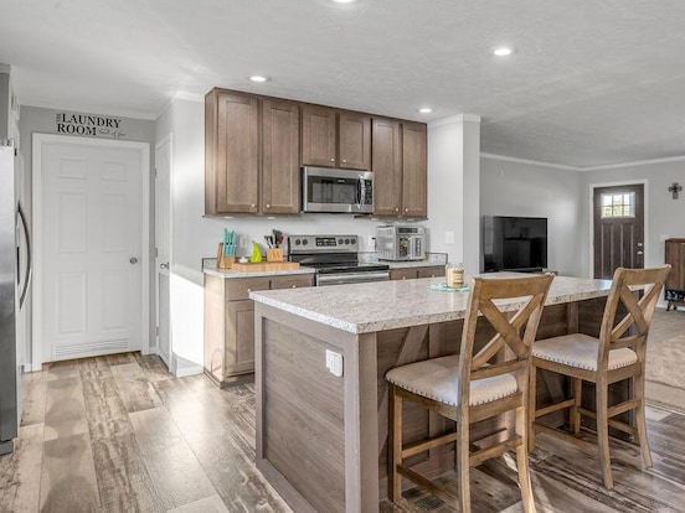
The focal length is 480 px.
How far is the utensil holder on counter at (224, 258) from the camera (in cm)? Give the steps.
Edges: (221, 242), (221, 269)
True size ≈ 22.7 cm
Apparent size = 269 - 242 = 27 px
Distance from the camera = focal length × true size / apparent size = 480 × 22.7 / 27 = 403.6 cm
